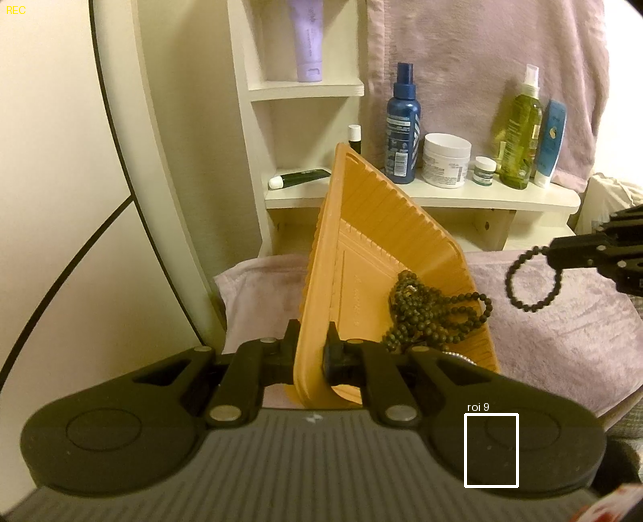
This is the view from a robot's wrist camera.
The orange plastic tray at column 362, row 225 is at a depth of 32.7 cm.
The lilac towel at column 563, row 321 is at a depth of 27.6 cm.
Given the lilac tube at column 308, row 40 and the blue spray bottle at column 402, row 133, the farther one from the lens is the blue spray bottle.
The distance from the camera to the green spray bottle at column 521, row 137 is 30.5 cm.
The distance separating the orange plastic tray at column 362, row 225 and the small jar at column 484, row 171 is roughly 19.4 cm.
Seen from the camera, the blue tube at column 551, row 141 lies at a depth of 31.5 cm.
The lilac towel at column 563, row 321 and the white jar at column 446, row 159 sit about 26.1 cm from each other.
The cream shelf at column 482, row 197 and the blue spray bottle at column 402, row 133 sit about 13.2 cm from each other.
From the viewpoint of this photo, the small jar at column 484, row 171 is 34.3 cm away.
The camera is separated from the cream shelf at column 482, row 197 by 33.1 cm.
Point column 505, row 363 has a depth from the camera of 25.2 cm.
